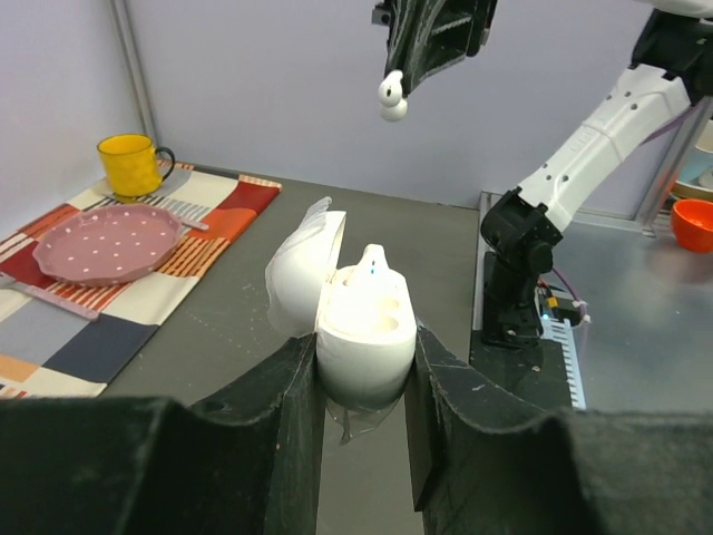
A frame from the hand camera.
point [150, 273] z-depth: 61.4 cm.
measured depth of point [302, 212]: 77.4 cm.
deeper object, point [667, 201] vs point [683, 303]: Point [667, 201].
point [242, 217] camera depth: 73.0 cm.
